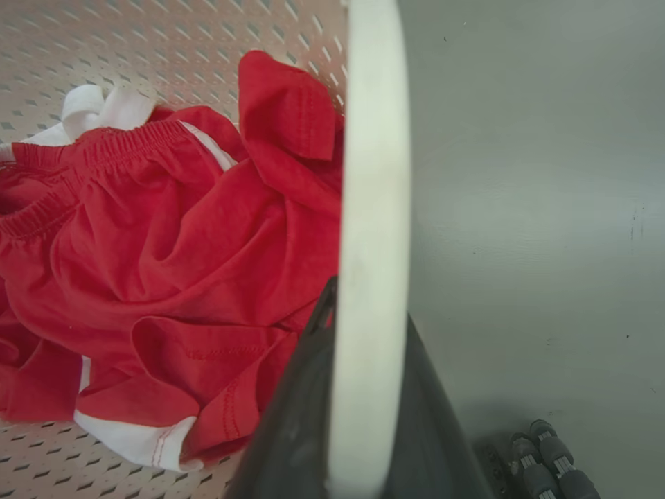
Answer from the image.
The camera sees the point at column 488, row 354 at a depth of 13.0 inches.
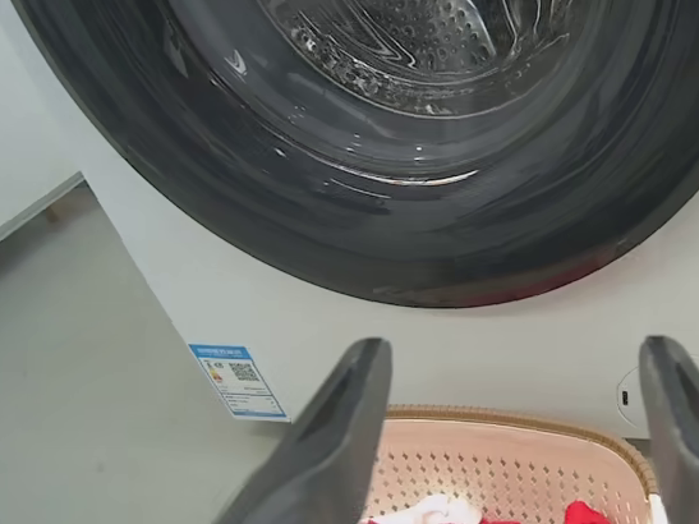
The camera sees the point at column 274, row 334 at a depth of 25.3 inches.
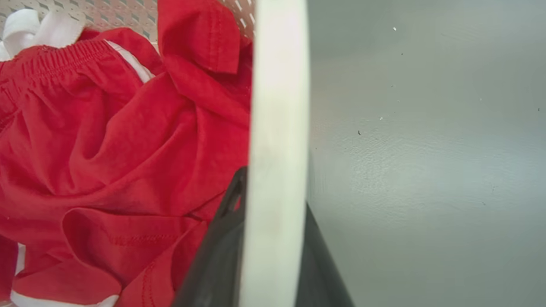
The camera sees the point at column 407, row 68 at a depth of 8.2 inches.
